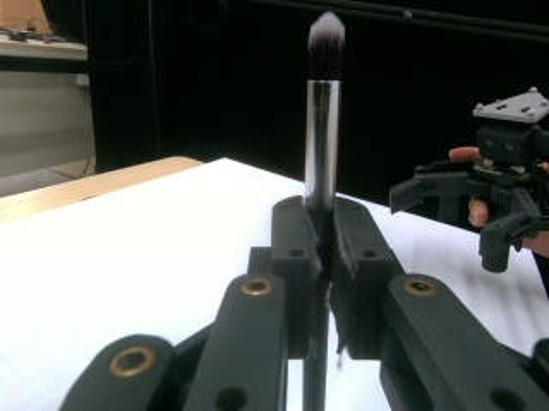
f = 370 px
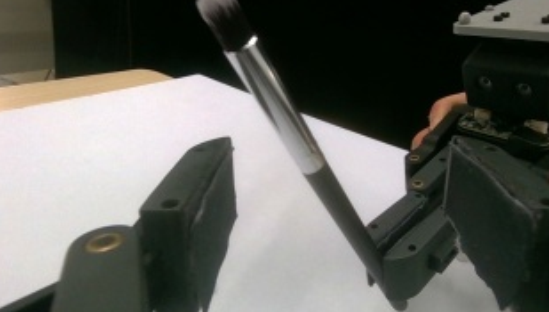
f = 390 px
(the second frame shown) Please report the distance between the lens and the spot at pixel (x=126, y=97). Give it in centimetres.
The distance between the camera and the spot at pixel (x=126, y=97) comes out to 47 cm.
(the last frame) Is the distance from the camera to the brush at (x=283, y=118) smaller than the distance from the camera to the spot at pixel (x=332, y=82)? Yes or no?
yes
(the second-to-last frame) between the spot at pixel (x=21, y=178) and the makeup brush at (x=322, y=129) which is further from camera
Looking at the spot at pixel (x=21, y=178) and the makeup brush at (x=322, y=129), the one further back is the spot at pixel (x=21, y=178).
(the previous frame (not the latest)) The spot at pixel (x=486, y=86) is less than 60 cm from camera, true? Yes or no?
no
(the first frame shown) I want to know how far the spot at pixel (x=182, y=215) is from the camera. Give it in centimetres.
From the lens, the spot at pixel (x=182, y=215) is about 44 cm away.
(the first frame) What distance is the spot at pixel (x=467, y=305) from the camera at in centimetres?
From the lens, the spot at pixel (x=467, y=305) is about 35 cm away.
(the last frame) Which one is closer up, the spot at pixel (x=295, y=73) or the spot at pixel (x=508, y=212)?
Out of the spot at pixel (x=295, y=73) and the spot at pixel (x=508, y=212), closest to the camera is the spot at pixel (x=508, y=212).
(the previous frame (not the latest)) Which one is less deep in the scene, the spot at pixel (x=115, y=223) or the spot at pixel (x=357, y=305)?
Comparing the spot at pixel (x=115, y=223) and the spot at pixel (x=357, y=305), the smaller distance from the camera belongs to the spot at pixel (x=357, y=305).
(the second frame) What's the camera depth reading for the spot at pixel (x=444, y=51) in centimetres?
As far as I can tell, the spot at pixel (x=444, y=51) is 100 cm from the camera.
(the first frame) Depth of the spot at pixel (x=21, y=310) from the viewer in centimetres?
Looking through the camera, the spot at pixel (x=21, y=310) is about 26 cm away.
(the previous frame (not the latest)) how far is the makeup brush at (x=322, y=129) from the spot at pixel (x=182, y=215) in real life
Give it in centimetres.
The segment joining the spot at pixel (x=182, y=215) and the makeup brush at (x=322, y=129) has a length of 37 cm.
